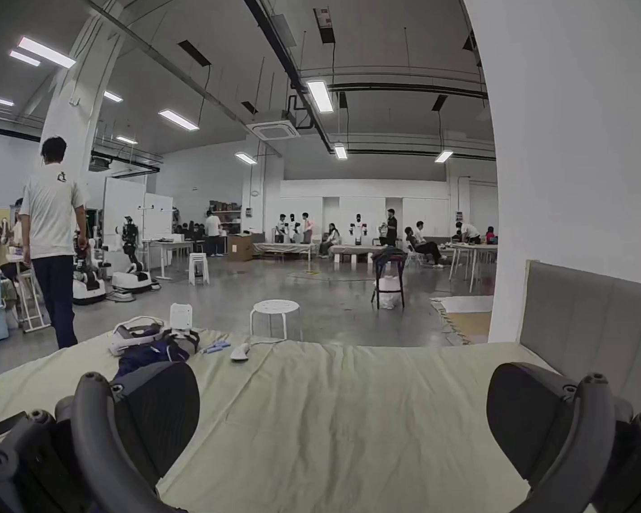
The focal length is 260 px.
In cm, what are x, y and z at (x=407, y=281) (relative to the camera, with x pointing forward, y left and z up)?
(487.5, -172.5, -50.8)

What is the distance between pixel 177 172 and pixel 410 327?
437.41 inches

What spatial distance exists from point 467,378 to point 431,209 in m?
8.457

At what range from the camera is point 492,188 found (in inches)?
308.38

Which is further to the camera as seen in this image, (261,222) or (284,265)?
(261,222)

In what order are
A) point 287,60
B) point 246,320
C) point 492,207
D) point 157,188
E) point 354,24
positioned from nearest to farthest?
point 246,320, point 287,60, point 354,24, point 492,207, point 157,188

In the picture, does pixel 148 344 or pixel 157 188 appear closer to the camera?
pixel 148 344

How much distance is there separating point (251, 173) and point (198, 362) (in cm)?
928.2

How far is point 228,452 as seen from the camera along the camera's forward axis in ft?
1.478

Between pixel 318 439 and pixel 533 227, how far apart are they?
1251 mm

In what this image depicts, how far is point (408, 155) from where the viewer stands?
829.6 cm

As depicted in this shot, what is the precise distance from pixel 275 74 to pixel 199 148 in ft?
17.242

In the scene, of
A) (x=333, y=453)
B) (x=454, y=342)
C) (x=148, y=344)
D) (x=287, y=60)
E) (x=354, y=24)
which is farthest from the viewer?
(x=354, y=24)

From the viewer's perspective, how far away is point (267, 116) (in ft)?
17.042

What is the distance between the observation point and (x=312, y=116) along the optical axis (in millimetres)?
5411

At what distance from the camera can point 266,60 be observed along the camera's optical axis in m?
5.266

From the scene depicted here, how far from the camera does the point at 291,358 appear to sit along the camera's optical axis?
37.23 inches

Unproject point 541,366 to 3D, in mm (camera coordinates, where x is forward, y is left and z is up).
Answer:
(662, -819, -434)

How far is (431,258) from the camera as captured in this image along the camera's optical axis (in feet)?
23.340

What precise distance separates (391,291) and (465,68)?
6.217 metres

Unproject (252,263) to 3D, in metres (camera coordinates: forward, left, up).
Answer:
(7.357, 2.005, -0.199)

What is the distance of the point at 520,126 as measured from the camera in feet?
3.100
